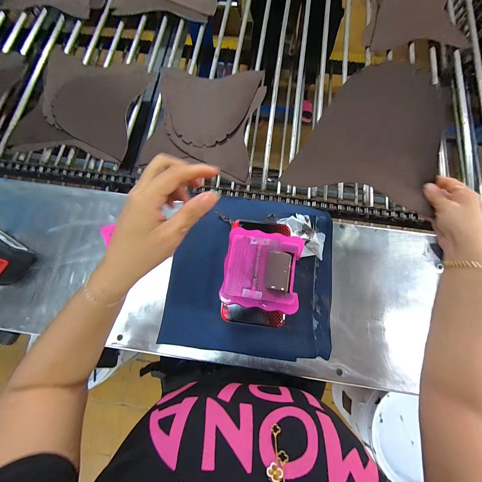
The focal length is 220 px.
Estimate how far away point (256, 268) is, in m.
0.306
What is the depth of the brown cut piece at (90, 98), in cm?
55.9
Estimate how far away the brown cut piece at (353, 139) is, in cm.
37.4
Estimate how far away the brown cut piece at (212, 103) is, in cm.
54.4
